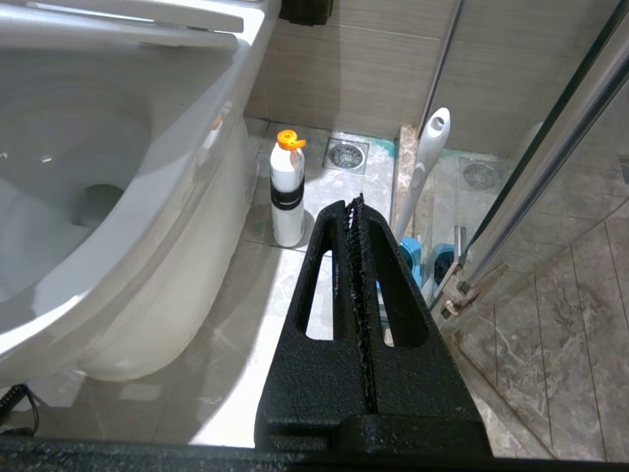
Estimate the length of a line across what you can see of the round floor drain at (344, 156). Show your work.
Real span ≈ 7.7 cm
Endpoints: (329, 156), (363, 156)
Span in pixels = 363 - 329 = 34 px
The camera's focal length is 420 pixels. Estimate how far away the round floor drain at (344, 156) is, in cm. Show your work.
Distance from the camera = focal length · real span / span in pixels = 420 · 7.7 / 34 = 95.1 cm
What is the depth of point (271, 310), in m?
0.75
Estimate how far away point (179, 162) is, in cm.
42.6
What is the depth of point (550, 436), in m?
0.63
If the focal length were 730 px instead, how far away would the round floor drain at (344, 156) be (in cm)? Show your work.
Distance from the camera = focal length · real span / span in pixels = 730 · 7.7 / 34 = 165.3 cm
